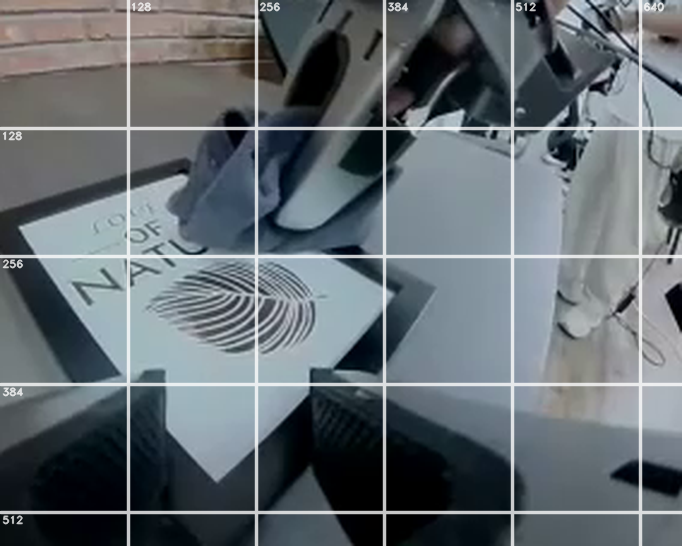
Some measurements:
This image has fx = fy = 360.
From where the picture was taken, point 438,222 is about 11.1 in away.
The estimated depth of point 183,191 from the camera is 6.1 in.
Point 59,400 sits 2.4 in from the camera.
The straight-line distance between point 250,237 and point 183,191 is 1.5 in.
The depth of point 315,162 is 5.7 in.
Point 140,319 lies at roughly 5.4 in from the camera.
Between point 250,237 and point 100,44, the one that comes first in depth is point 250,237.
